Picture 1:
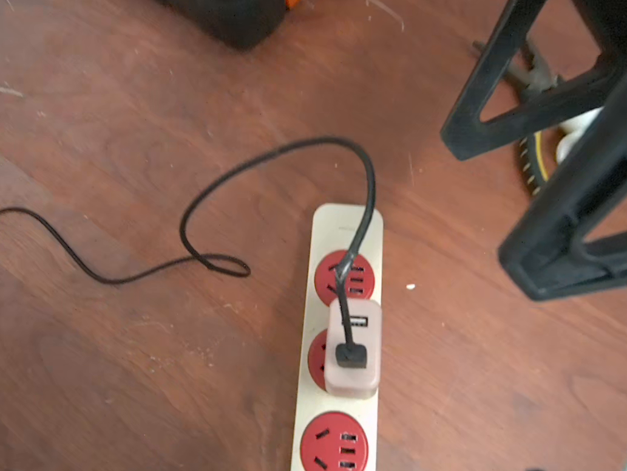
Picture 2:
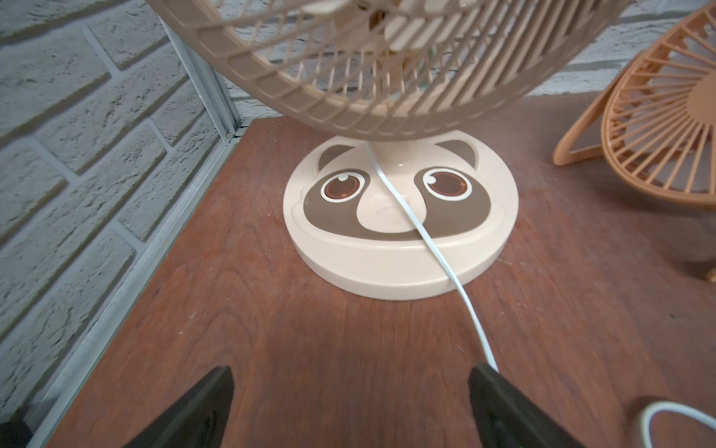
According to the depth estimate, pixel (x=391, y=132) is 15.2 cm from the camera.
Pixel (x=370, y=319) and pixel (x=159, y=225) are 30.6 cm apart.
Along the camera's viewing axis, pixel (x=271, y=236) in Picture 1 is 28.5 cm out.
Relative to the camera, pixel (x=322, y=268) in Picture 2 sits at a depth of 19.7 cm.
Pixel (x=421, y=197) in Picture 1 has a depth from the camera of 29.1 cm.
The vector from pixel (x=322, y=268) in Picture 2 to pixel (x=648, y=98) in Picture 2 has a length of 27.3 cm.
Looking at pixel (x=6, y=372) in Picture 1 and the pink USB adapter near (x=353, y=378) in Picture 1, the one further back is pixel (x=6, y=372) in Picture 1.
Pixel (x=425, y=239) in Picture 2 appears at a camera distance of 18.2 cm.
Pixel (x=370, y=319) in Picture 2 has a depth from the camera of 18.1 cm.
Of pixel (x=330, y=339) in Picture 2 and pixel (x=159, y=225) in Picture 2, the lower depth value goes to pixel (x=330, y=339) in Picture 2.
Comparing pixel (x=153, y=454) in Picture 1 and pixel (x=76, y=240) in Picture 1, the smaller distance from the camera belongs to pixel (x=153, y=454) in Picture 1.
